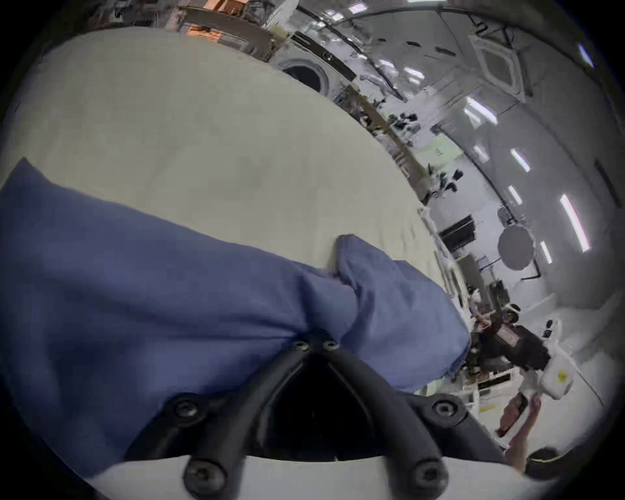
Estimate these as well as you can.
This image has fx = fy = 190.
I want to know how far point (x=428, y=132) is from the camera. Roughly 512.1cm.
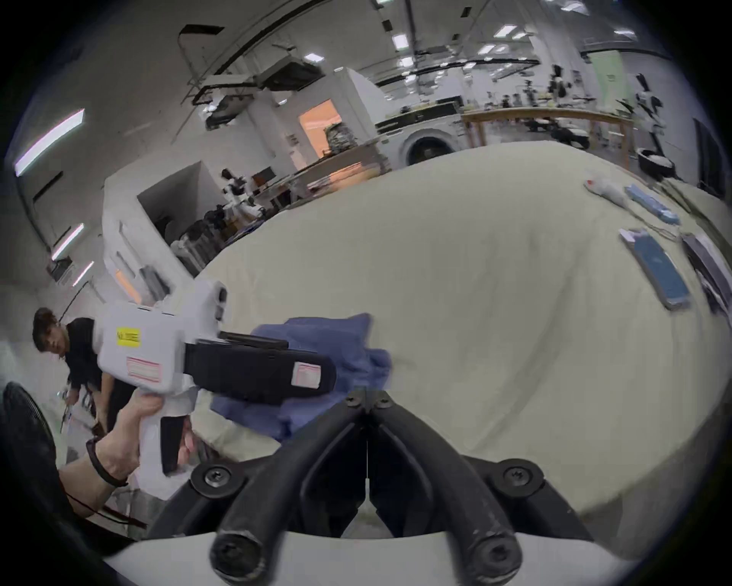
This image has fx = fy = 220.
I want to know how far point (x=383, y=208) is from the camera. Roughly 56.4cm.
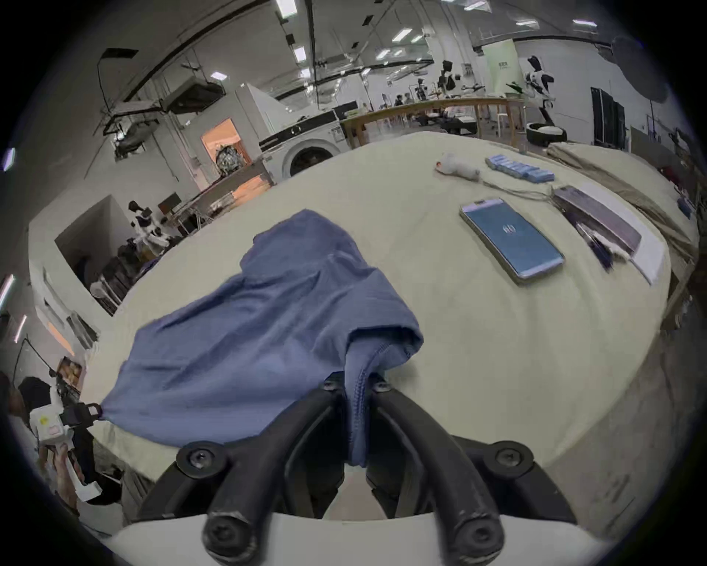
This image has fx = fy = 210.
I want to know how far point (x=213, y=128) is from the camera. Roughly 414.0cm.
